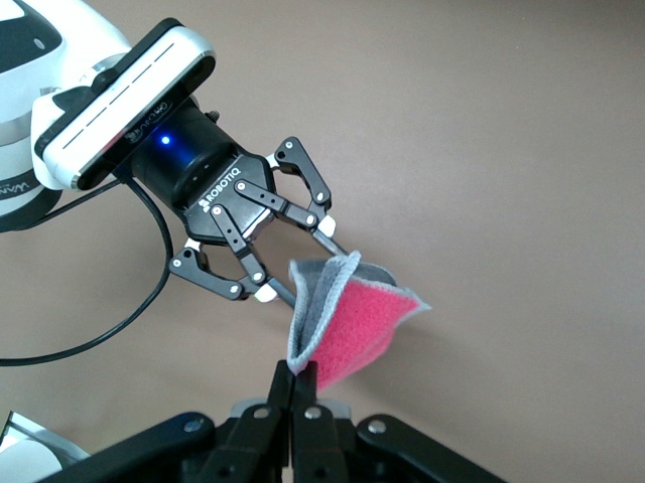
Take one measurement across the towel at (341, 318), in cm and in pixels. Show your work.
Physical size ≈ 6.3 cm
Edge pixels: (290, 264), (377, 356)
Size in the image = √((377 − 290)² + (356 − 264)²) = 127 px
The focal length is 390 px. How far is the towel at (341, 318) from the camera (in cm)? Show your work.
Distance from the camera = focal length × physical size ÷ size in the image = 390 × 6.3 ÷ 127 = 19.3 cm
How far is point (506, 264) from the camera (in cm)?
50.0
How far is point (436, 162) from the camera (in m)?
0.528
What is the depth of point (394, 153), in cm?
54.0
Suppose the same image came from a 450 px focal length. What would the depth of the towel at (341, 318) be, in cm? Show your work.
Distance from the camera = focal length × physical size ÷ size in the image = 450 × 6.3 ÷ 127 = 22.3 cm
